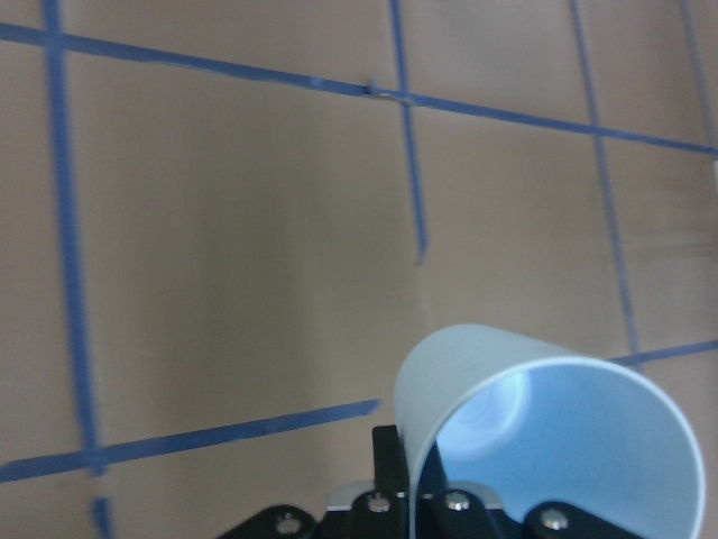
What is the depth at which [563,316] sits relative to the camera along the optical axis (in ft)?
1.583

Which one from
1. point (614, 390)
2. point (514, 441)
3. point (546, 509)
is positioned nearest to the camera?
point (546, 509)

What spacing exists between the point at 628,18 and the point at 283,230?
1.681 feet

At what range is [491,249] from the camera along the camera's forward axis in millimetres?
450

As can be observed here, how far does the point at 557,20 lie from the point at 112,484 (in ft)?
1.842

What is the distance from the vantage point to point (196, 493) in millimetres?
310

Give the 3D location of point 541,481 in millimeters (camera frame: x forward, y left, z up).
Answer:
(188, -65, -76)

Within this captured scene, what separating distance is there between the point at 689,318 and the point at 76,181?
610 mm

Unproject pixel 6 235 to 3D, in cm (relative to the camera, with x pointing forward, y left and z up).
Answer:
(27.9, 19.2, 2.0)

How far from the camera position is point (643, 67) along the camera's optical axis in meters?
0.604

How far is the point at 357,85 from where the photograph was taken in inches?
15.86

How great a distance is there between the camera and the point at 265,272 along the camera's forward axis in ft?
1.141

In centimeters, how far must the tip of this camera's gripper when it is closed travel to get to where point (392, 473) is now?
3.2

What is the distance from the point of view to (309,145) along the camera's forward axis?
0.375m

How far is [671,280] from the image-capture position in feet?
1.887

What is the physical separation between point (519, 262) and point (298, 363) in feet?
0.743

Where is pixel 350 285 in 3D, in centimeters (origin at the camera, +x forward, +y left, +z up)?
(37.8, 0.8, -1.0)

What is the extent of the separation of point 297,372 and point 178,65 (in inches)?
8.46

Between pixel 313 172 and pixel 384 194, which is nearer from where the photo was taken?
pixel 313 172

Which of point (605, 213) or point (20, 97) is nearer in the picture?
point (20, 97)

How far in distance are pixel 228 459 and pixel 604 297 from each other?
38.6cm

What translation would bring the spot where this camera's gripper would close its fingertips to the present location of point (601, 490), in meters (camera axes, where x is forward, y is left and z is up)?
(0.008, -0.065, -0.013)

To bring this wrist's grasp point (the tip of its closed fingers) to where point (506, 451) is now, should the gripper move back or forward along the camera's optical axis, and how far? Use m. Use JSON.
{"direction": "forward", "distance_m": 0.045}

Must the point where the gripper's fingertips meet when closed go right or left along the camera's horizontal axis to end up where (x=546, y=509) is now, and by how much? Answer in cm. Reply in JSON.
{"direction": "right", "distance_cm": 2.5}

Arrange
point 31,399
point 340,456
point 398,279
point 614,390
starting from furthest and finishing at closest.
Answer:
point 398,279 > point 340,456 > point 31,399 > point 614,390

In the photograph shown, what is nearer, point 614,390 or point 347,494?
point 347,494

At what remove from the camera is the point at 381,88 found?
0.414 m
